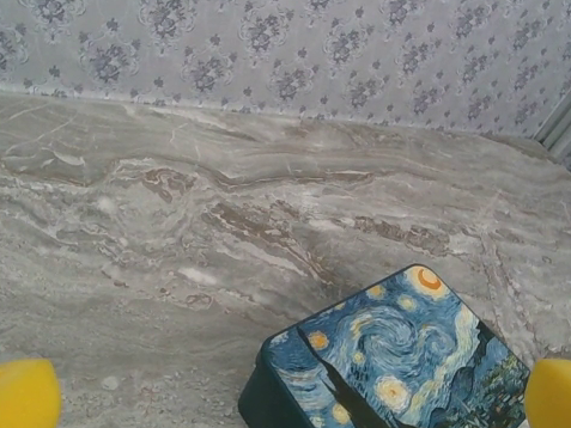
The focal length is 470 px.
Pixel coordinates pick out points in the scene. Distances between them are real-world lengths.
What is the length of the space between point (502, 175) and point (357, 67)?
276mm

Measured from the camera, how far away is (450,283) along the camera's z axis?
0.49 metres

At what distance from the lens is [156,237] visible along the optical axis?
1.350ft

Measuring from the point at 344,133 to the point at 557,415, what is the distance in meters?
0.58

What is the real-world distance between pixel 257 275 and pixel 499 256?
1.021 ft

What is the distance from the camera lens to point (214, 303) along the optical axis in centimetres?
38.3

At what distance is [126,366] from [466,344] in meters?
0.24

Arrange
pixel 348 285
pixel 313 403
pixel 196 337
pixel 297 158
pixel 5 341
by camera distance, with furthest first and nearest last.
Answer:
pixel 297 158 → pixel 348 285 → pixel 196 337 → pixel 5 341 → pixel 313 403

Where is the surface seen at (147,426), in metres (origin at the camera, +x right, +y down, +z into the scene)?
(-0.089, 0.137, 0.302)

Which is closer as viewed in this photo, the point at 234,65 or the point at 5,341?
the point at 5,341

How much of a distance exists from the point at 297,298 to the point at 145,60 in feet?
1.09

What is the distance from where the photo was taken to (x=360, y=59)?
2.084 ft

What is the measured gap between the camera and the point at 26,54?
1.617ft

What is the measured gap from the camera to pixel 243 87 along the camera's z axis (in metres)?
0.61

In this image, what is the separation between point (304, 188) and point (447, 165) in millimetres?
259

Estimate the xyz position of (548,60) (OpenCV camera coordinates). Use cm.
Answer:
(42.3, -24.7, 75.4)

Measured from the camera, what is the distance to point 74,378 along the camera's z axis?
0.31m

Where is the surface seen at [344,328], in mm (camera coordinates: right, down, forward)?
(39, 76, 315)

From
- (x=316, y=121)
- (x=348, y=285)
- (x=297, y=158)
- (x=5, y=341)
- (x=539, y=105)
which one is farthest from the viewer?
(x=539, y=105)

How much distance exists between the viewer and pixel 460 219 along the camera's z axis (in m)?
0.58

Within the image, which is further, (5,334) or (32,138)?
(32,138)

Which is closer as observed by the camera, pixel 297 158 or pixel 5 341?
pixel 5 341

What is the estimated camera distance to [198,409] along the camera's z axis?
1.051 ft
